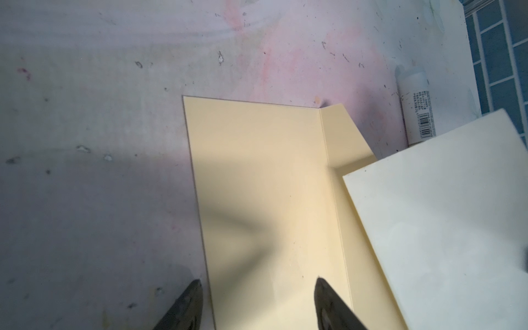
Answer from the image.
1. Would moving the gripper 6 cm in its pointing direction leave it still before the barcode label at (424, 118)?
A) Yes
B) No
A
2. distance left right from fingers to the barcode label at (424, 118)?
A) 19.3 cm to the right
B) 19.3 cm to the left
A
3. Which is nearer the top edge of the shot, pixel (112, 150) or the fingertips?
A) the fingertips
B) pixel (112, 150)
B
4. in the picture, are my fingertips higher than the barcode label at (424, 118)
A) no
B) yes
A
